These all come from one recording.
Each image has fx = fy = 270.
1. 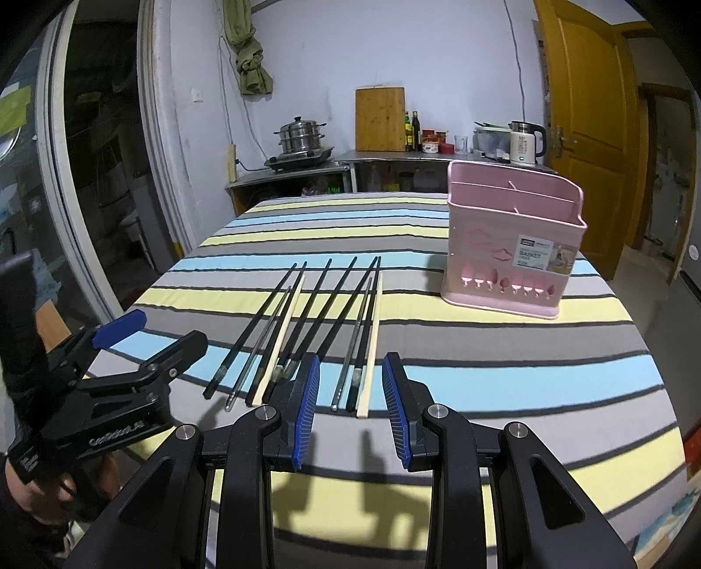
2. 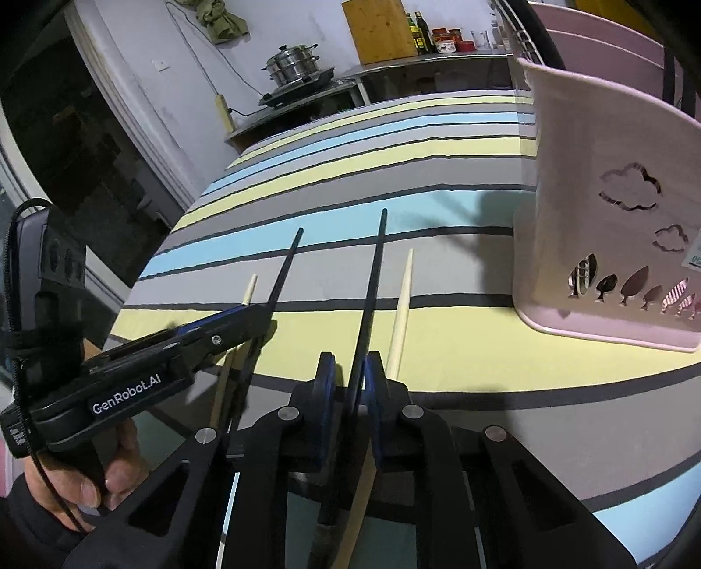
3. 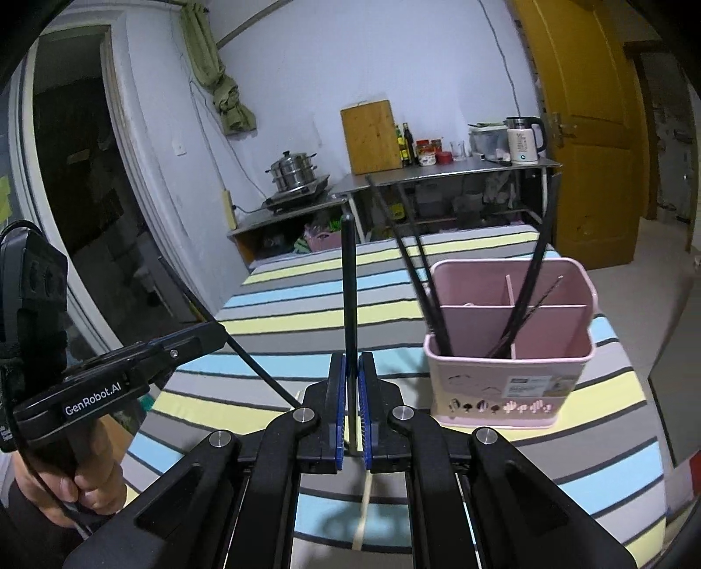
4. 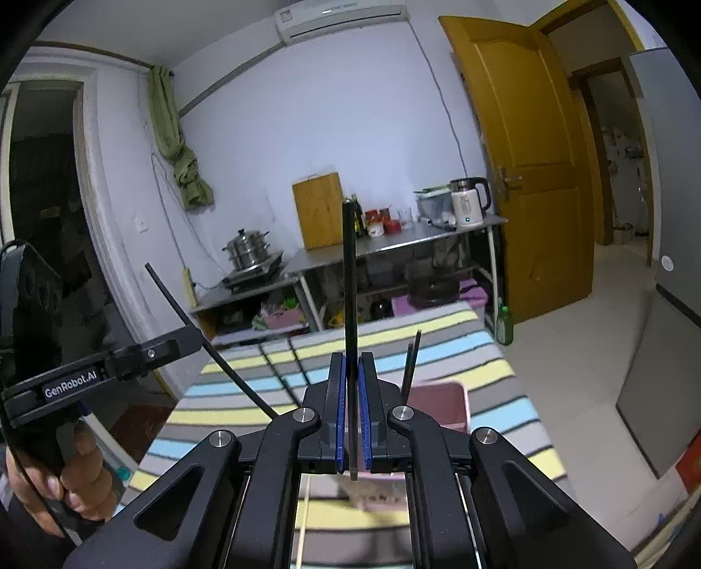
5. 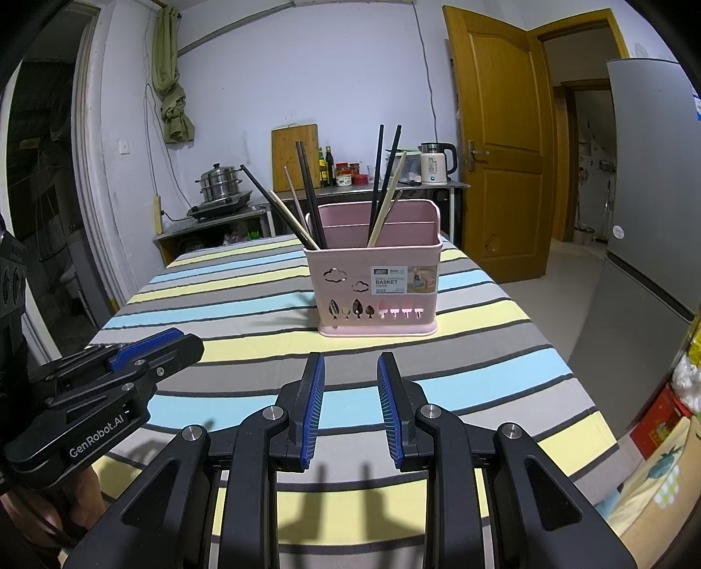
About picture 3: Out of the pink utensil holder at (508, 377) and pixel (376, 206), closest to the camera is the pink utensil holder at (508, 377).
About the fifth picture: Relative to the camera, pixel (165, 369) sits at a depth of 12 centimeters.
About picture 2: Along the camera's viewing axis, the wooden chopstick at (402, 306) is 14 centimeters out.
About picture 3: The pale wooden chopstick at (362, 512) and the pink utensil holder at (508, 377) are 18 centimeters apart.
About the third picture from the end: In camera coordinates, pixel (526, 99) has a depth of 106 centimeters.
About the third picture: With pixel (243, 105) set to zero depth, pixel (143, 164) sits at -48 centimeters.
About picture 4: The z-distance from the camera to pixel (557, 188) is 117 centimeters.
